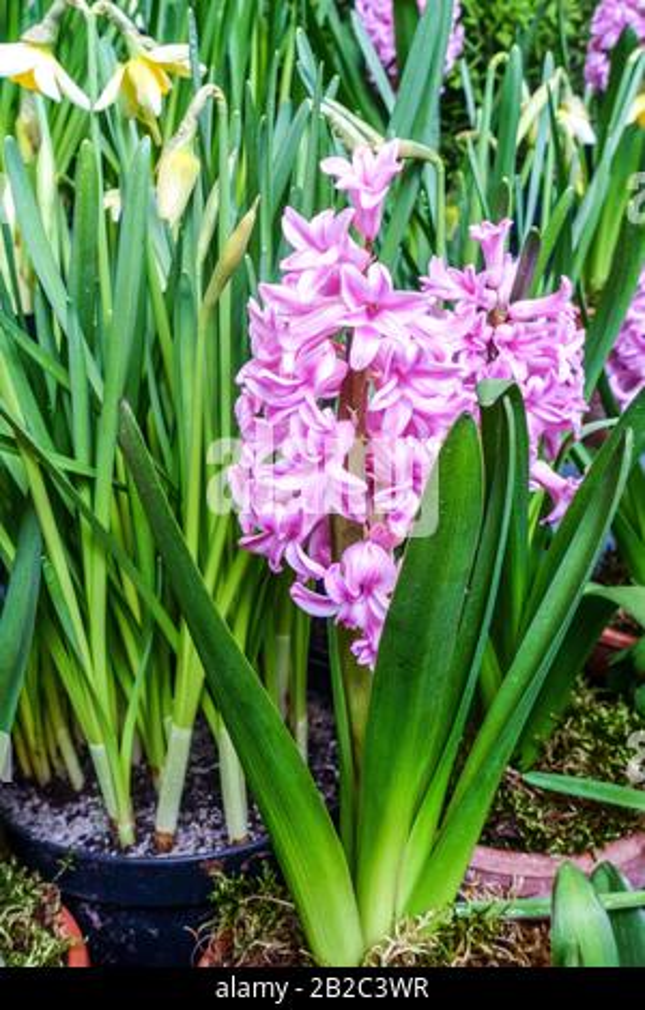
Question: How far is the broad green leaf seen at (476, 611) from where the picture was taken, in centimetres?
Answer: Approximately 60.8 cm

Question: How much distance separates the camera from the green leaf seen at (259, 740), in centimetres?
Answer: Approximately 59.0 cm

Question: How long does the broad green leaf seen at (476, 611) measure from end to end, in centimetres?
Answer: Approximately 17.5 cm

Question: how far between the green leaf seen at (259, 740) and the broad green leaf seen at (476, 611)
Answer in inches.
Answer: Approximately 3.4 in

